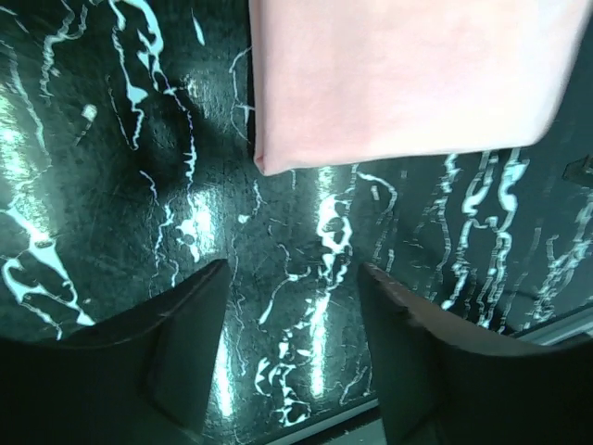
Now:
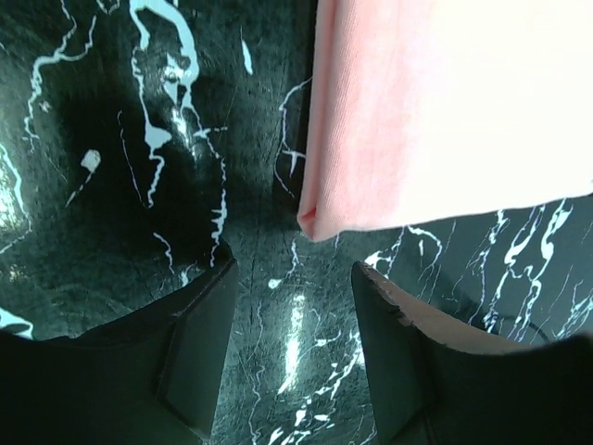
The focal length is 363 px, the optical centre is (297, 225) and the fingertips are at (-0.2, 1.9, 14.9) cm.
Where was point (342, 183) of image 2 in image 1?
[280, 124]
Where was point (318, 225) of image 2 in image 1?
[265, 160]
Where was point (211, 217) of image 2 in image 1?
[184, 159]
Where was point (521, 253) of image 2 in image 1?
[481, 203]
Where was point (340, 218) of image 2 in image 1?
[282, 153]
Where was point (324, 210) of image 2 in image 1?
[269, 148]
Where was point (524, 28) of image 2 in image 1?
out of view
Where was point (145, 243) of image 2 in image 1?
[134, 179]
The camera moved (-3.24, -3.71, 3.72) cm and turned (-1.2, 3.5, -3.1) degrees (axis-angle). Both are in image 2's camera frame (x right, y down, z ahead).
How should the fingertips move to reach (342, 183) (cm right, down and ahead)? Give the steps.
In image 1: (280, 124)
Lens distortion: small
Without the rotation = (280, 124) rotated by (1.2, -3.5, 3.1) degrees = (263, 114)
Parallax in x = 263 − 342 = -79 px
Pixels from centre = 263 − 297 = -34 px
Depth = (focal length × move right − pixels from centre × move ahead) / parallax = (363 × (-3.24) − (-34) × 3.72) / (-79) = (-1176.12 − (-126.48)) / (-79) = -1049.64 / (-79) = 13.3 cm
Right of the camera = (x − centre x) × depth / focal length = (342 − 297) × 13.3 / 363 = 1.6 cm
Down from the camera = (y − centre y) × depth / focal length = (183 − 225) × 13.3 / 363 = -1.5 cm
From the fingertips = (right, down, depth) − fingertips = (1.6, -1.5, 13.3) − (-0.2, 1.9, 14.9) = (1.8, -3.4, -1.6) cm
Would closing now pinch that exact spot? no
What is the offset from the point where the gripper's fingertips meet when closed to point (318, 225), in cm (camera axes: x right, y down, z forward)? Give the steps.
In image 1: (265, 160)
Lens distortion: small
Without the rotation = (265, 160) rotated by (1.2, -3.5, 3.1) degrees = (246, 149)
Parallax in y = 149 − 225 = -76 px
Pixels from centre = 149 − 225 = -76 px
Depth = (focal length × move down − pixels from centre × move ahead) / parallax = (363 × (-3.71) − (-76) × 3.72) / (-76) = (-1346.73 − (-282.72)) / (-76) = -1064.01 / (-76) = 14.0 cm
Right of the camera = (x − centre x) × depth / focal length = (318 − 297) × 14.0 / 363 = 0.8 cm
Down from the camera = (y − centre y) × depth / focal length = (225 − 225) × 14.0 / 363 = 0.0 cm
From the fingertips = (right, down, depth) − fingertips = (0.8, 0.0, 14.0) − (-0.2, 1.9, 14.9) = (1.0, -1.9, -0.9) cm
Would closing now pinch that exact spot? no
